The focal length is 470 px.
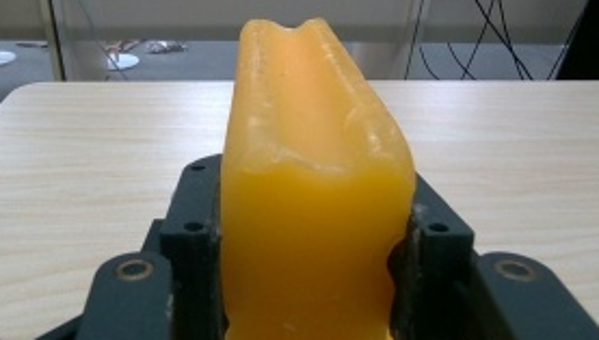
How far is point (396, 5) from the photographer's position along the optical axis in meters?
1.51

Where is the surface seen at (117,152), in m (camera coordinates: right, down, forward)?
(-0.117, -0.011, 0.292)

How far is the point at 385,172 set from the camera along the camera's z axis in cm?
7.4

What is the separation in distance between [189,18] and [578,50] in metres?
1.09

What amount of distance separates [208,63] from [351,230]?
77.22 inches

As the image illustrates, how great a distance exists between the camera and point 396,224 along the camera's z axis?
0.254 feet

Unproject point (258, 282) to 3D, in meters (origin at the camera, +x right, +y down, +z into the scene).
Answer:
(-0.007, 0.019, 0.078)

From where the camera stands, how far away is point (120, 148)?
0.30m

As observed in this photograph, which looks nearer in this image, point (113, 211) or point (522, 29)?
point (113, 211)

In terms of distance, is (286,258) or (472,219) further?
(472,219)

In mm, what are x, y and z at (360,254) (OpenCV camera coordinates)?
(10, 14, 78)

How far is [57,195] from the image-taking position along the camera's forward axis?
24.8 cm

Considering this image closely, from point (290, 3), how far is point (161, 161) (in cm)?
124.1

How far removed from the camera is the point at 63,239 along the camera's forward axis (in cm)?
22.1

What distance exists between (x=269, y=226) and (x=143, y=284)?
0.02 meters

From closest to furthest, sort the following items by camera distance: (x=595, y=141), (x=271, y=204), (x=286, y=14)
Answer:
(x=271, y=204) < (x=595, y=141) < (x=286, y=14)

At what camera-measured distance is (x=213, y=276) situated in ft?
0.25

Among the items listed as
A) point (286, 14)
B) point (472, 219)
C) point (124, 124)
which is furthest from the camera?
point (286, 14)

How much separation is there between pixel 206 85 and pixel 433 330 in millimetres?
349

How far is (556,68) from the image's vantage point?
4.877ft

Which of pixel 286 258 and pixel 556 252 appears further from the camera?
pixel 556 252

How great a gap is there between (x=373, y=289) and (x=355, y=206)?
0.02m

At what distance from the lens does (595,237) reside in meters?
0.27
